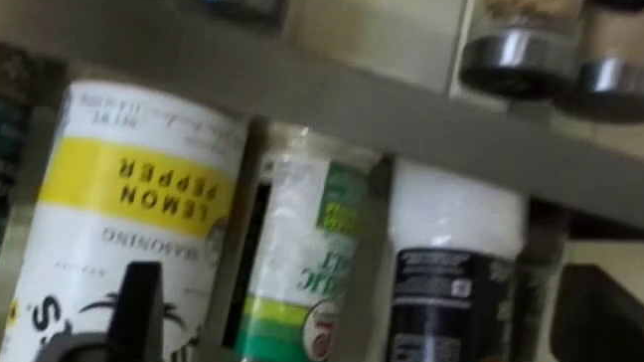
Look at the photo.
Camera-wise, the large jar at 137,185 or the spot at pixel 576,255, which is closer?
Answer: the large jar at 137,185
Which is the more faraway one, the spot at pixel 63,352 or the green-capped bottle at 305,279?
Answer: the green-capped bottle at 305,279
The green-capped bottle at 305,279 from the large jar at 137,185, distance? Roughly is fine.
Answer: 78 millimeters
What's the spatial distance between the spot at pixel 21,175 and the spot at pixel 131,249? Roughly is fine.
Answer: 67 millimeters
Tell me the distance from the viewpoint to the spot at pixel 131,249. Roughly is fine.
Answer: 217 millimeters
